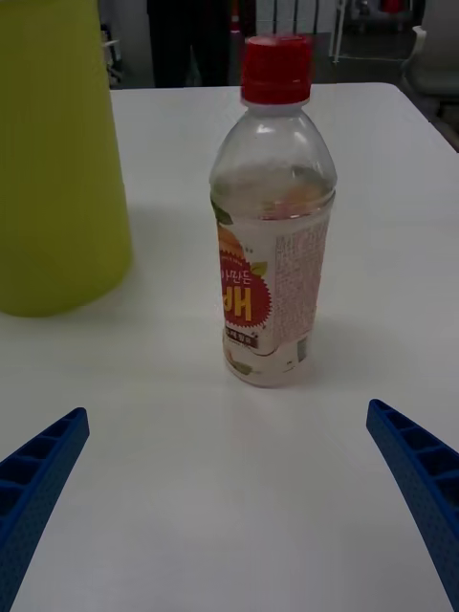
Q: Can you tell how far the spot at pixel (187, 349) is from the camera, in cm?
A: Approximately 30.8cm.
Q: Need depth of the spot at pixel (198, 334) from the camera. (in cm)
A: Estimated at 32.0cm.
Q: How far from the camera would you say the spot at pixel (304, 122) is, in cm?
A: It's roughly 17.9cm from the lens.
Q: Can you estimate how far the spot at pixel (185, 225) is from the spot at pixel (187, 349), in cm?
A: Estimated: 19.4cm.
